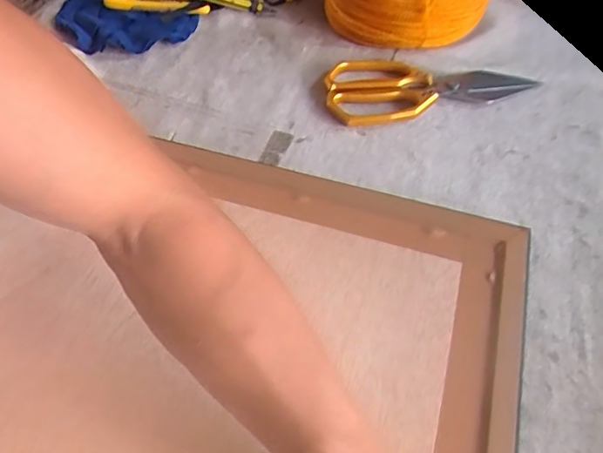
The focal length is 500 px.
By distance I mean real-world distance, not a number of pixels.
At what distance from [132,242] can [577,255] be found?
0.360 meters

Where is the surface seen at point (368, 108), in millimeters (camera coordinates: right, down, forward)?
(70, -125, 527)

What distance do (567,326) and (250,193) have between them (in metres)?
0.276

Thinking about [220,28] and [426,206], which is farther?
[220,28]

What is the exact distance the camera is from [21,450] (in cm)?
32.1

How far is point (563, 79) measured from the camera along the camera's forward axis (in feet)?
1.772

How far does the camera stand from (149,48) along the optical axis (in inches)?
23.05

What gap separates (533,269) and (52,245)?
1.301 feet

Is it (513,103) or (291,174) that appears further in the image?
(513,103)

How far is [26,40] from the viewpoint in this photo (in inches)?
7.97

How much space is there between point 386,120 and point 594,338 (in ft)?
0.882

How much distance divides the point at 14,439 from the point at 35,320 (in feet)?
0.277

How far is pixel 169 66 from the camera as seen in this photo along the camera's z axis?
22.16 inches

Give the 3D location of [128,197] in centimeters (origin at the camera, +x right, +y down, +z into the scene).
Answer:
(-8.0, -1.4, 23.1)

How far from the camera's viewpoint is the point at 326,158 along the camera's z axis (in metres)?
0.483

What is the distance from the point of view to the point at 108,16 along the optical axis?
23.17 inches

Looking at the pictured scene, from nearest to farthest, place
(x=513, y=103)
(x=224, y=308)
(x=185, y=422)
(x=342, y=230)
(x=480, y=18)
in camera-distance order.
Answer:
(x=224, y=308)
(x=185, y=422)
(x=342, y=230)
(x=513, y=103)
(x=480, y=18)

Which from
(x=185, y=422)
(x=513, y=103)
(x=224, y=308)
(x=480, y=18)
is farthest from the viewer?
(x=480, y=18)

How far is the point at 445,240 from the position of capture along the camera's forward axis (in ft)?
1.359

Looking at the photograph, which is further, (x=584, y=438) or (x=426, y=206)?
(x=426, y=206)

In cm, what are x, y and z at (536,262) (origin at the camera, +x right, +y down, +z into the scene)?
(19.6, 3.0, 41.6)

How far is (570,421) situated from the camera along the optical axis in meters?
0.344

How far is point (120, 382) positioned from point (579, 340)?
0.339 meters
